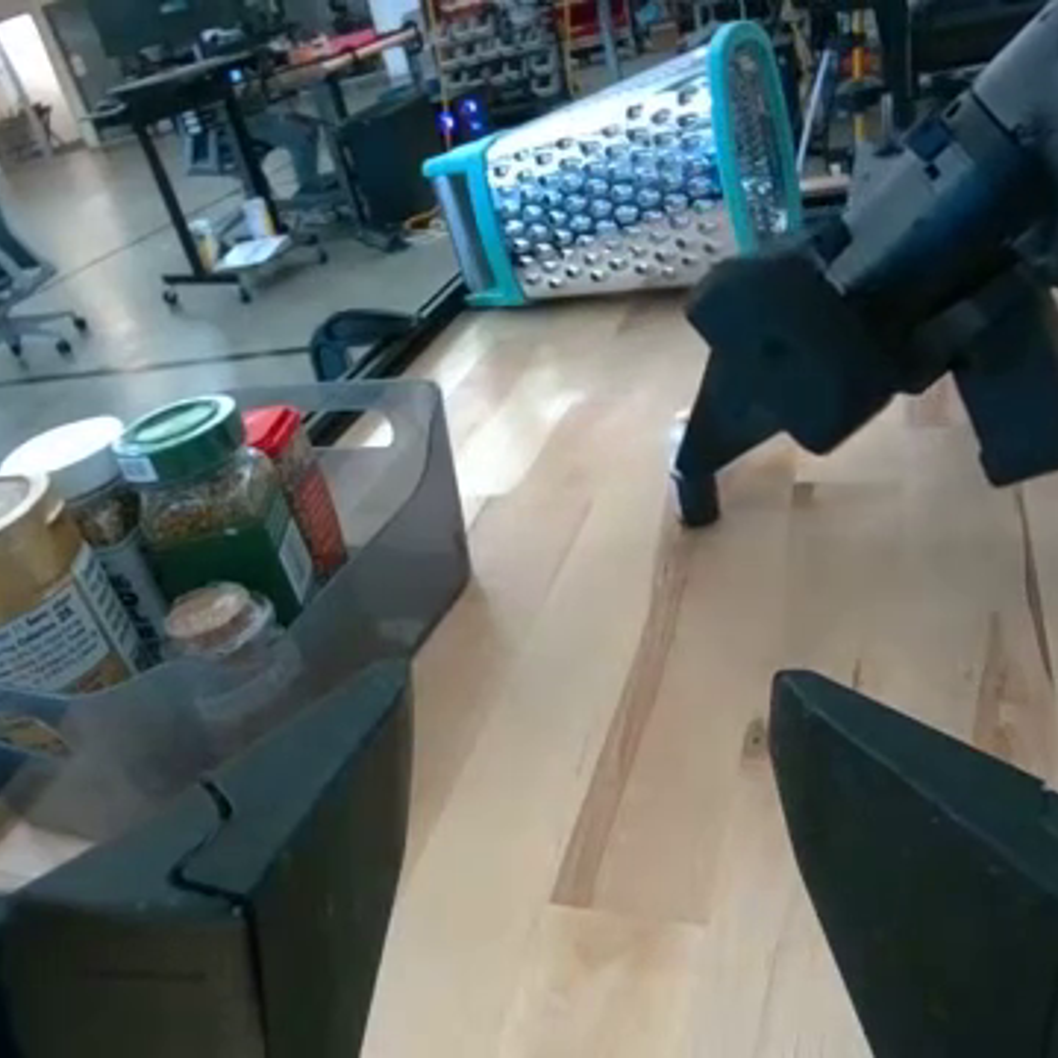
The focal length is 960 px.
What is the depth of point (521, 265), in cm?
66.4
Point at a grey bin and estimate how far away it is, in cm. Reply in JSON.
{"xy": [142, 733], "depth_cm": 27.4}
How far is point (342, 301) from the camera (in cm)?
387.5
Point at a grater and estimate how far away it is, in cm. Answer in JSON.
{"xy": [601, 201], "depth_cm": 60.7}
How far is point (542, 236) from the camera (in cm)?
64.2
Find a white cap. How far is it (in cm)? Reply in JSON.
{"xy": [66, 454], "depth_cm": 33.0}
